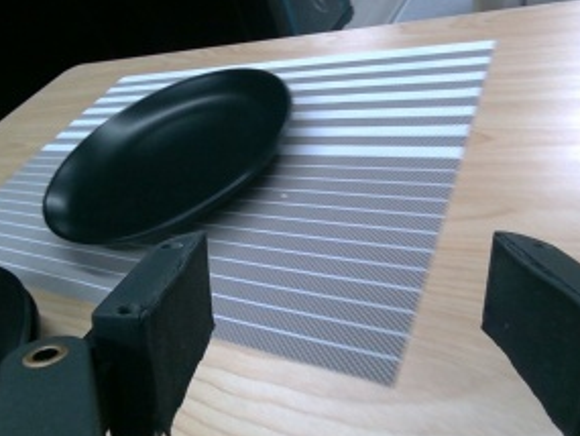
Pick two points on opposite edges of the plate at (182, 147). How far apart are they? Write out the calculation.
Actual size ≈ 20.3 cm
Edges: (55, 233), (283, 84)
Size in the image = √((283 - 55)² + (233 - 84)²) = 272 px
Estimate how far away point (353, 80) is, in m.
0.38
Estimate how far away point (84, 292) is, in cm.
29.8
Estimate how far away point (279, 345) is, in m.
0.22
